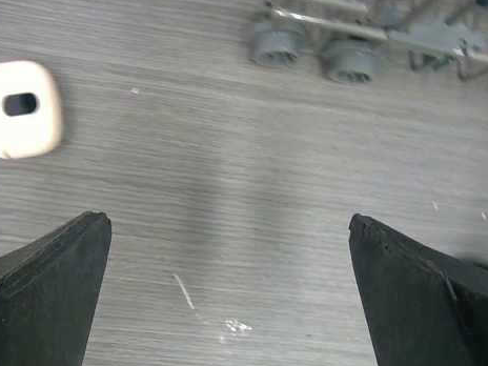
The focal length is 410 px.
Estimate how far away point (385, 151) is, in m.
0.263
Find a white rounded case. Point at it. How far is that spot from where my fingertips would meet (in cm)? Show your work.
Where the fingertips would meet: pixel (229, 227), depth ~ 14.9 cm
White rounded case: pixel (16, 107), depth ~ 21.9 cm
Ahead = object depth - fingertip depth = 21.9 - 14.9 = 7.0 cm
Right of the fingertips ~ -11.5 cm
Down from the fingertips ~ -5.5 cm
Distance = sqrt(ahead**2 + right**2 + down**2) = sqrt(7.0**2 + (-11.5)**2 + (-5.5)**2) = 14.5 cm
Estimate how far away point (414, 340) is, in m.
0.098
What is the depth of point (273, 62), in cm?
24.8
